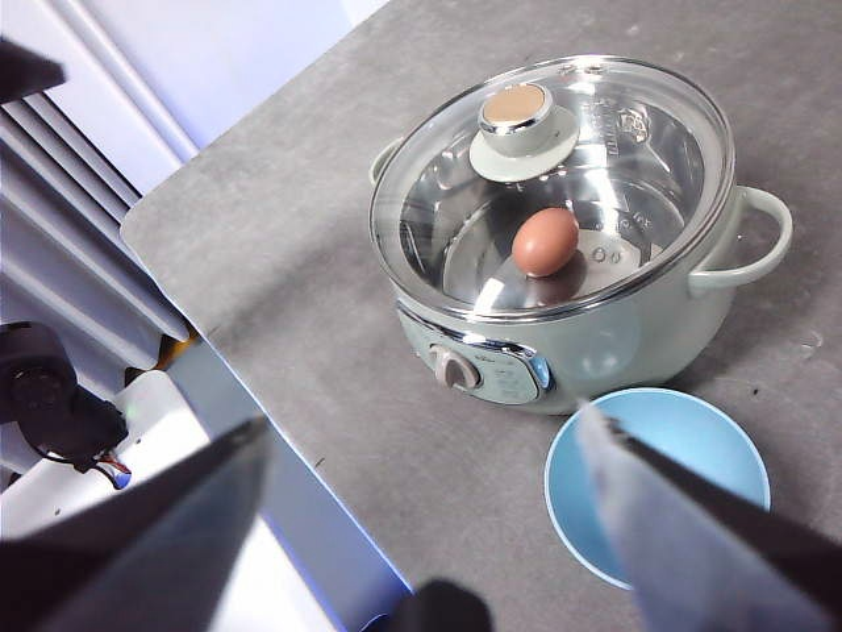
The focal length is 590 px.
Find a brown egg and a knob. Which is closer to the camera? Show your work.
Brown egg: at (547, 236), depth ≈ 42.9 cm
Knob: at (454, 369), depth ≈ 38.5 cm
Compare the depths: 38.5 < 42.9
Answer: knob
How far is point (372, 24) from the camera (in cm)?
91.3
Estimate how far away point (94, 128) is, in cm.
132.9
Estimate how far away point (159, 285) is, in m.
0.702
